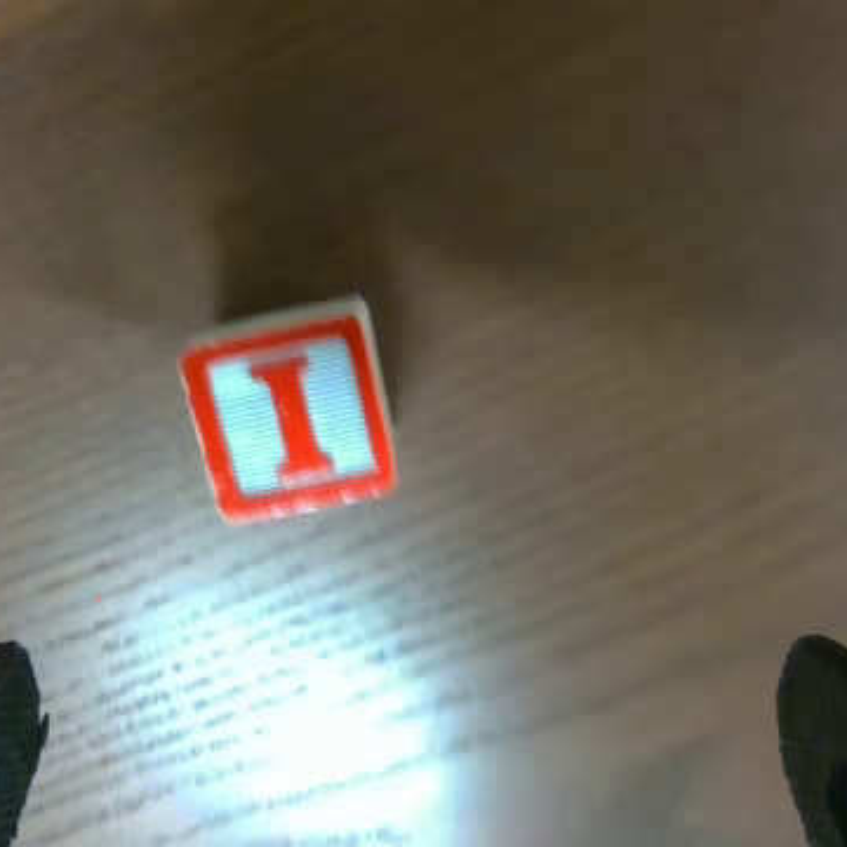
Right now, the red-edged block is 5.0 centimetres from the gripper tips.
